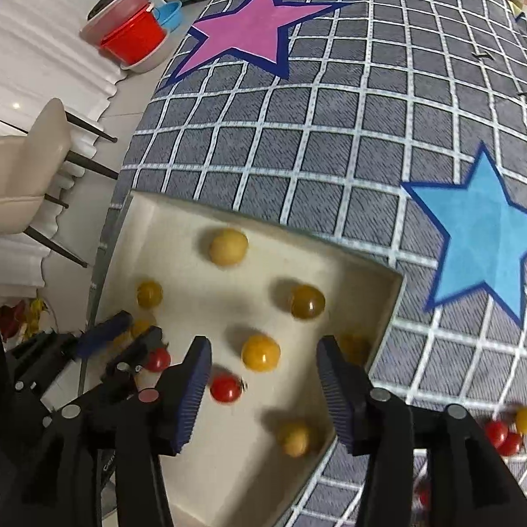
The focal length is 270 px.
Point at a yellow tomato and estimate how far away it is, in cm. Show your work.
Pixel: (261, 352)
Opposite edges: (241, 353), (280, 353)
Apparent size = 280 - 241 = 39 px
Physical size ≈ 2.4 cm
Distance from the camera = focal length · physical size / apparent size = 270 · 2.4 / 39 = 16.6 cm
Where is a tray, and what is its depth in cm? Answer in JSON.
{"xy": [190, 309], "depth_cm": 20.3}
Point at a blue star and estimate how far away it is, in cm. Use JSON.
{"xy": [487, 234], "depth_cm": 13.9}
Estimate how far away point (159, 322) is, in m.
0.21
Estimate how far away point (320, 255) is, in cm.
17.5
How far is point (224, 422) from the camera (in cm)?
18.5
